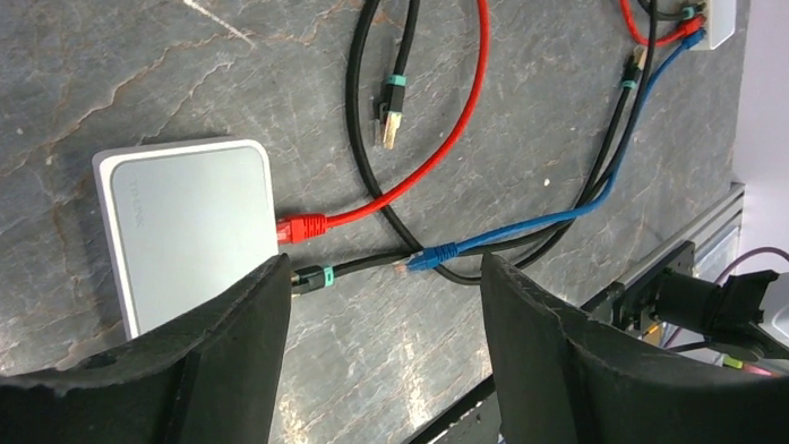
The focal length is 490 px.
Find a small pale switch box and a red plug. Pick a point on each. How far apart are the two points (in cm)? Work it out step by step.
Small pale switch box: at (188, 229), depth ≈ 21.3 cm
Red plug: at (301, 228), depth ≈ 25.8 cm
Gap in the image plane ≈ 4.1 cm
Depth gap = 25.8 − 21.3 = 4.5 cm
Distance = √(gap in the image plane² + depth gap²) = √(4.1² + 4.5²) = 6.1 cm
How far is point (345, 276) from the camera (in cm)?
30.3
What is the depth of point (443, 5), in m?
0.310
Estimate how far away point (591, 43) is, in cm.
42.4
